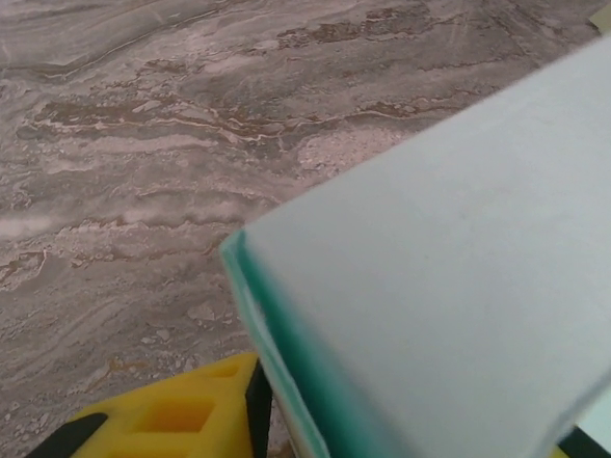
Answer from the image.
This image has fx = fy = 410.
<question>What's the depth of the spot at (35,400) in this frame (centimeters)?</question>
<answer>It's 14.1 centimeters away.</answer>
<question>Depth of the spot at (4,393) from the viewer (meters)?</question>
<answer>Close to 0.143 meters.</answer>
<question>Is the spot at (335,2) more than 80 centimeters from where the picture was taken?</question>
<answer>no</answer>
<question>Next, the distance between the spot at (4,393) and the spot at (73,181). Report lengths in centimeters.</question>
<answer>They're about 10.3 centimeters apart.</answer>
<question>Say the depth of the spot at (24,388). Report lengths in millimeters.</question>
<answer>Estimated at 144 millimeters.</answer>
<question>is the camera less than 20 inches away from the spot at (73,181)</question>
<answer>yes</answer>
